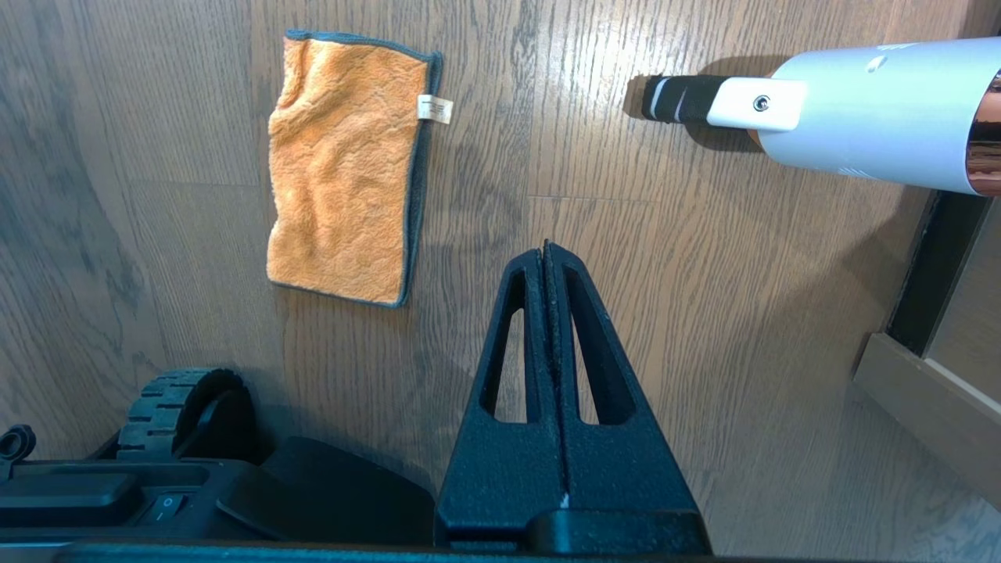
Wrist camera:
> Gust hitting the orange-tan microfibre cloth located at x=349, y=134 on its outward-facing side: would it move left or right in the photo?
right
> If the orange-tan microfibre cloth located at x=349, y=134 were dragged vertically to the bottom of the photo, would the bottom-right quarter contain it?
no
